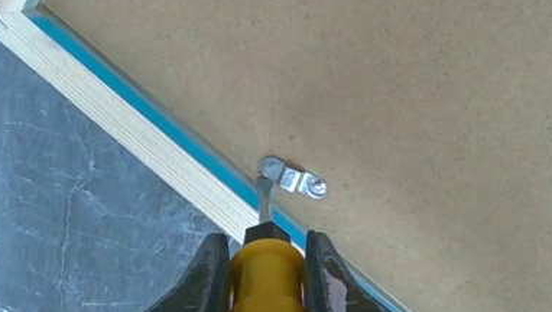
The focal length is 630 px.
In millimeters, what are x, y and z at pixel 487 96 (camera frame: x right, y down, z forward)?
(61, -17, 179)

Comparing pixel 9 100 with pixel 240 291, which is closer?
pixel 240 291

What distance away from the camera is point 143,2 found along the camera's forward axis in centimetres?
20.3

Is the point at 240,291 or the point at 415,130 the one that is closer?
the point at 240,291

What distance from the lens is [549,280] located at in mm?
191

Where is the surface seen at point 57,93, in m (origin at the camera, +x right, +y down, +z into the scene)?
(-0.083, -0.024, 0.238)

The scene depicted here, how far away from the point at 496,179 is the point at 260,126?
75 millimetres

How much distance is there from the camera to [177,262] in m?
0.247

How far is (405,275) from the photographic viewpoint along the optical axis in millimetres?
207

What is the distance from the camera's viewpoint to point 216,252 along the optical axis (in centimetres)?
12.9

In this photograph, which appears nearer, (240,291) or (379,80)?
(240,291)

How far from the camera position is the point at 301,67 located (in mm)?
193

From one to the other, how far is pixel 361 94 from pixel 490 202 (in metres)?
0.051

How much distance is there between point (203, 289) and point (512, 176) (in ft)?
0.376

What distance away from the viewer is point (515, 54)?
173 millimetres

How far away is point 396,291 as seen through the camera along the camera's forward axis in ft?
0.690

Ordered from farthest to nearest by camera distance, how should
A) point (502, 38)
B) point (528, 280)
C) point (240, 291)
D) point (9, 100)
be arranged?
point (9, 100), point (528, 280), point (502, 38), point (240, 291)

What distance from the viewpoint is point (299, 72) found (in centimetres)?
19.4

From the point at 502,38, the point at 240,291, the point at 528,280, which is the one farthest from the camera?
the point at 528,280

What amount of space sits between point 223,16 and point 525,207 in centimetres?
10.9

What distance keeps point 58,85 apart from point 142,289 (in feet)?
0.305

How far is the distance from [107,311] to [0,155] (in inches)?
3.12

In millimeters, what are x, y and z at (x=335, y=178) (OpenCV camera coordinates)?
(19, 7, 203)
